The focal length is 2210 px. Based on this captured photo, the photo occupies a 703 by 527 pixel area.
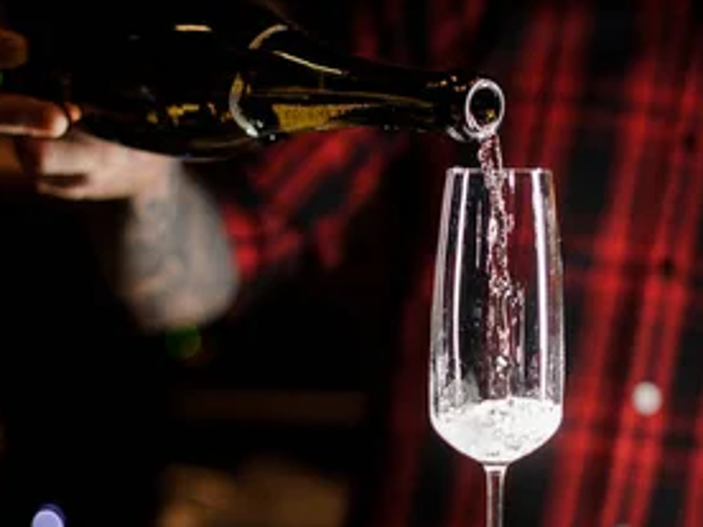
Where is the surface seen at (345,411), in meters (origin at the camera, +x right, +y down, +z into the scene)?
(-0.01, 0.23, 3.49)

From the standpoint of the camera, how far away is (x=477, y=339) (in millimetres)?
1253

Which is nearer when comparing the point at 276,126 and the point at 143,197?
the point at 276,126

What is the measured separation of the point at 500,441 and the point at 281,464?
2276 millimetres

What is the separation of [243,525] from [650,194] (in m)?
1.46

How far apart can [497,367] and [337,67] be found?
1.25 feet

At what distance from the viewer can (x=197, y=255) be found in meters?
2.13

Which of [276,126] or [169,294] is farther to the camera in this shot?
[169,294]

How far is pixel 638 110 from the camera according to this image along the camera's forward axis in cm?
226

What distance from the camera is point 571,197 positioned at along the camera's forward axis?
7.30ft

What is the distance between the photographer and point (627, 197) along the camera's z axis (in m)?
2.23

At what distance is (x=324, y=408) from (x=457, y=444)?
223cm

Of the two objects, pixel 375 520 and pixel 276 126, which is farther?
pixel 375 520

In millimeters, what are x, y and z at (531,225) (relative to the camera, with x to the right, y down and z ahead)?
(103, -22, 1266)

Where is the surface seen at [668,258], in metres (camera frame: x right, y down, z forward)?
(0.32, -0.01, 2.22)

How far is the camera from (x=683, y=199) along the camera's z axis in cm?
224

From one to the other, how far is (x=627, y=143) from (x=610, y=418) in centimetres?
28

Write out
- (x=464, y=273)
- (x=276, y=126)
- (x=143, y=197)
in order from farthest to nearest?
(x=143, y=197)
(x=276, y=126)
(x=464, y=273)

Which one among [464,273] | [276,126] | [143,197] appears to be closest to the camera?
[464,273]

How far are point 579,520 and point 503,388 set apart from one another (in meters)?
0.99

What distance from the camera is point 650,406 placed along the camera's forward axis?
2.20 meters

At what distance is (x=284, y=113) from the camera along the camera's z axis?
1.66 metres

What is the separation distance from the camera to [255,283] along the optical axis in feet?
7.22
